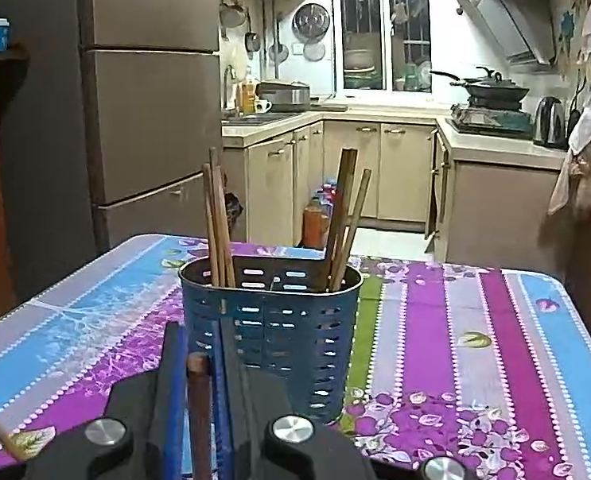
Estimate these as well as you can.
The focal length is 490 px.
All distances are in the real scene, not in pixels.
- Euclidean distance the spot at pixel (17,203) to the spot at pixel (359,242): 2.36 meters
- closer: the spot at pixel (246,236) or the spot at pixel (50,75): the spot at pixel (50,75)
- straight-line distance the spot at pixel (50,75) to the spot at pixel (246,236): 1.19 meters
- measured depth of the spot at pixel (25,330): 0.55 meters
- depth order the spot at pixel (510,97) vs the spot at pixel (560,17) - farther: the spot at pixel (510,97)
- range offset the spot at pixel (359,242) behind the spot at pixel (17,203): 2.07 meters
